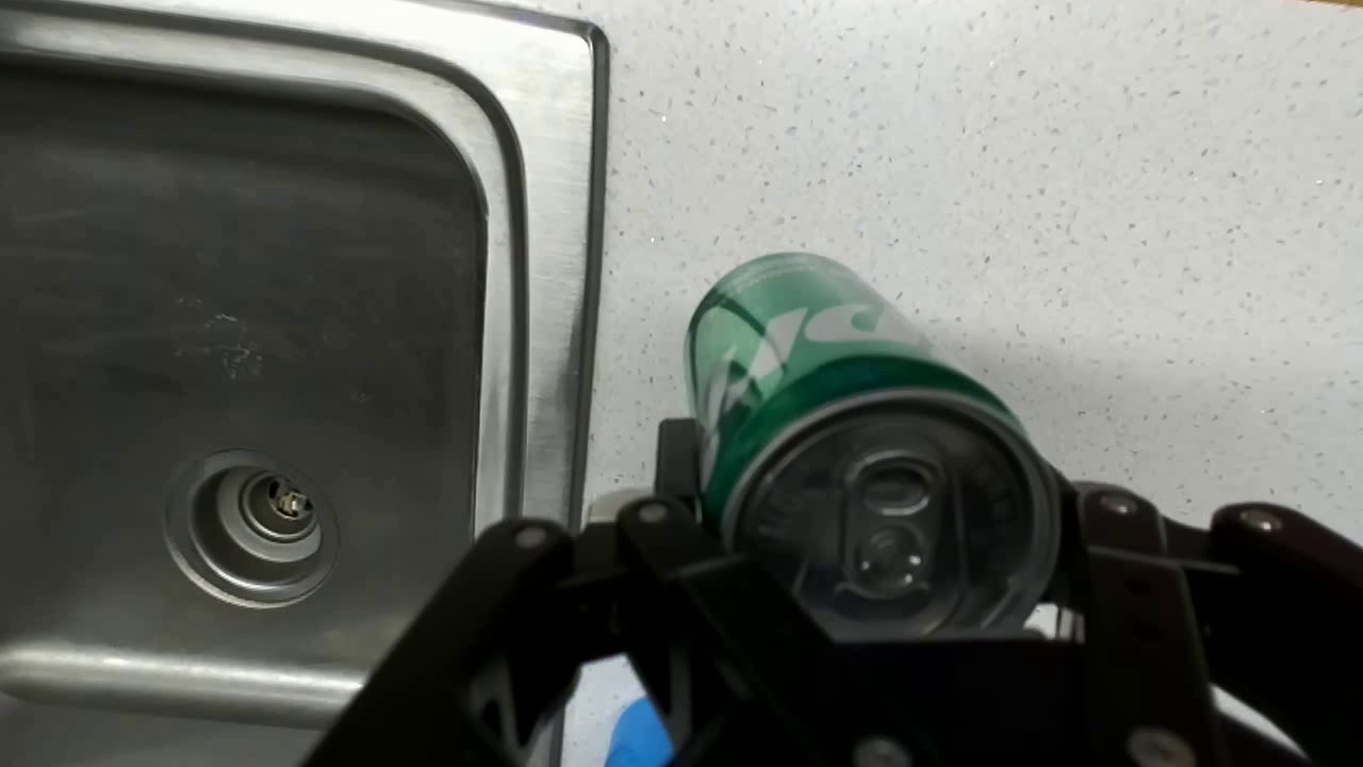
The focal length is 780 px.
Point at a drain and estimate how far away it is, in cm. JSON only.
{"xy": [248, 515], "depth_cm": 51.5}
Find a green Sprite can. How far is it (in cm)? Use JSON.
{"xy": [877, 480], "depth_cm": 12.8}
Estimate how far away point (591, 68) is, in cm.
30.3
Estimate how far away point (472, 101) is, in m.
0.309
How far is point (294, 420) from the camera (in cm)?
49.3
